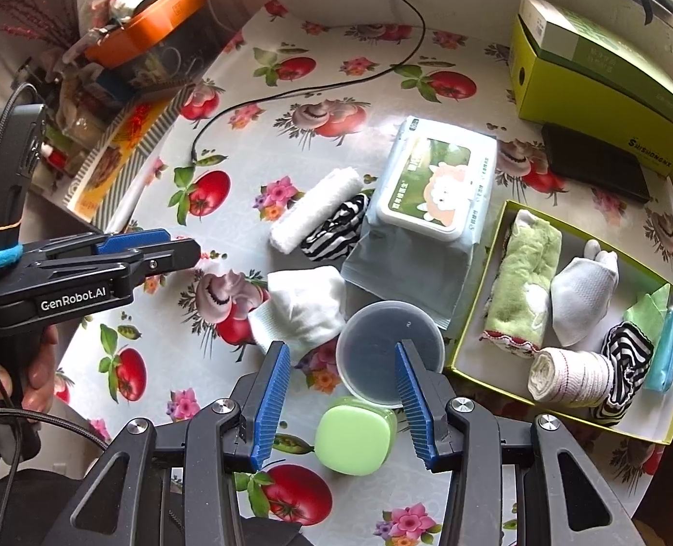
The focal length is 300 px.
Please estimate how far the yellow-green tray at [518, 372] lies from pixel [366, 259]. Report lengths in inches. approx. 6.3in
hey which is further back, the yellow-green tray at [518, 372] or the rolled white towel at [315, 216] the rolled white towel
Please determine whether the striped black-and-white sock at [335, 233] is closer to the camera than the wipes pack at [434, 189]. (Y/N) N
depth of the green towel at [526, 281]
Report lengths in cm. approx. 19.4cm
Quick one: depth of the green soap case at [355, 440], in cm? approx. 17.0cm
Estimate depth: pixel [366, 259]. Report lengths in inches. approx. 9.1in
